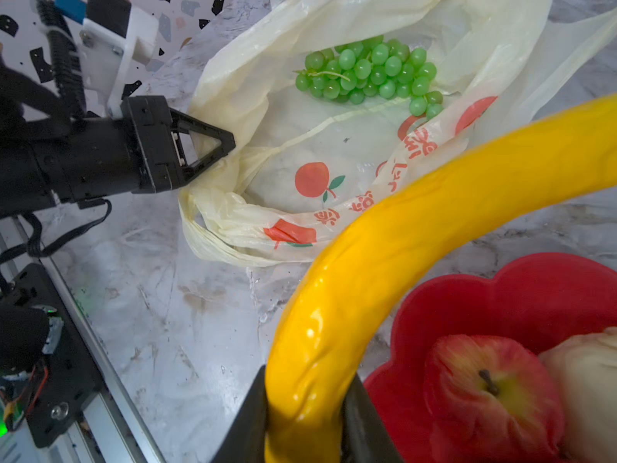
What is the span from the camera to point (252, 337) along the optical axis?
25.0cm

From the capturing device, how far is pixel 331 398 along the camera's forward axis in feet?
0.23

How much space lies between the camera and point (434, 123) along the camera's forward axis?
0.22 m

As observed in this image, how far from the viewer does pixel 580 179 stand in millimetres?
70

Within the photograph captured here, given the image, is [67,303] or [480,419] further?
[67,303]

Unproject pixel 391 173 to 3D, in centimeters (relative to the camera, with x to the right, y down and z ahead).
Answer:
(7.1, -4.6, 22.2)

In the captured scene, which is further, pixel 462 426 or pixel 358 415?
pixel 462 426

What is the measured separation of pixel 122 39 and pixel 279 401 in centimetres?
24.5

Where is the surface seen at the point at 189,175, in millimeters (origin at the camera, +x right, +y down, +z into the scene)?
(-107, -47, 233)

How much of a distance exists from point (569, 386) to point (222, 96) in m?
0.33

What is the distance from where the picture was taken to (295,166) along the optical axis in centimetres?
31.5

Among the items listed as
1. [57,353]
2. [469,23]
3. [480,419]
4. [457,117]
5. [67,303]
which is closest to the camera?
[480,419]

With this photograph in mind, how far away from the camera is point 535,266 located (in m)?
0.18

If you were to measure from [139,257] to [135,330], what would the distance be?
8.1 centimetres

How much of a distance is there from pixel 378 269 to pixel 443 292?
5.77 inches

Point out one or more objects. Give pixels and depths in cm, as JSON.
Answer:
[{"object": "red apple", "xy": [490, 392], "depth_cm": 14.4}, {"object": "red flower-shaped plate", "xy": [542, 288], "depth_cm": 18.6}, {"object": "yellow banana", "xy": [442, 224], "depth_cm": 6.9}]

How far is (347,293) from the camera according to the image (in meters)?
0.07

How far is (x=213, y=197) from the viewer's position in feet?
0.83
